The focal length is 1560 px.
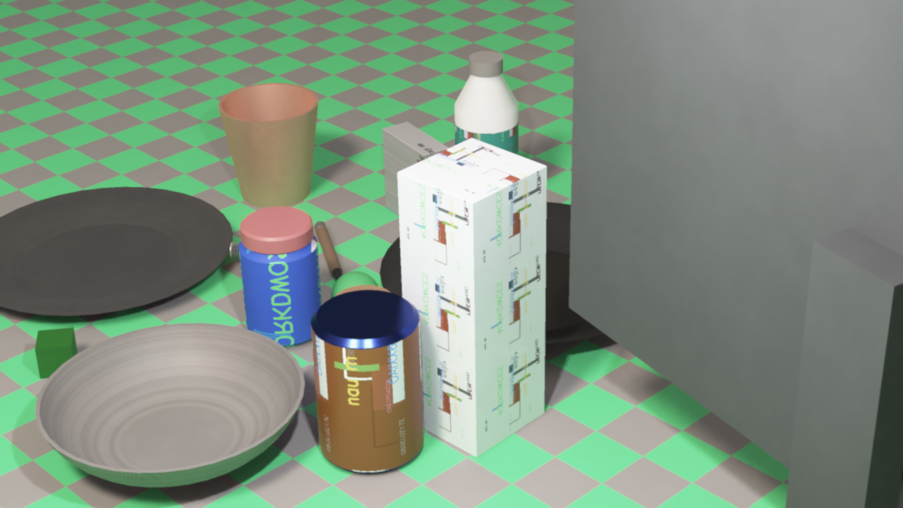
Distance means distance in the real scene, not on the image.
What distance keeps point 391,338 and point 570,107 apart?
25.71 inches

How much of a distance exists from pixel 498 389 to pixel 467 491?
7.5 cm

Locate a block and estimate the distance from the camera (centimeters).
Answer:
(54, 349), 118.6 centimeters

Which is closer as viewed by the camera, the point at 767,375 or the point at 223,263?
the point at 767,375

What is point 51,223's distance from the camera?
1.403 meters

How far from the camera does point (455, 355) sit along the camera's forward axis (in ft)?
3.510

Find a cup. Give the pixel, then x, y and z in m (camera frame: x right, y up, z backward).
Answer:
[271,144], at (-0.161, 0.098, -1.399)

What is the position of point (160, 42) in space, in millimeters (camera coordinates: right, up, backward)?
(-340, 247, -1819)

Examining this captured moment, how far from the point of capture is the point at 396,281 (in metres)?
1.277

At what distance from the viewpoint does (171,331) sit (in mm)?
1178

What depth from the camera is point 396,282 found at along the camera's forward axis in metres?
1.277

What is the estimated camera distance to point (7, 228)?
138.5 cm

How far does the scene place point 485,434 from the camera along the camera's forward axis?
43.10 inches

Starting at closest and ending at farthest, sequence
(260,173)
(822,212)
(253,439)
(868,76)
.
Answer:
1. (868,76)
2. (822,212)
3. (253,439)
4. (260,173)

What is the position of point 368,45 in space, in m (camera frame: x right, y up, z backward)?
(-0.096, 0.240, -1.797)

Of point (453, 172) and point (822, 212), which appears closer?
point (822, 212)

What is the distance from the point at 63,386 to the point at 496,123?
44.9 cm

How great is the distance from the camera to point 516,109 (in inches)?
53.99

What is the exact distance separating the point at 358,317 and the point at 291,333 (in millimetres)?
174
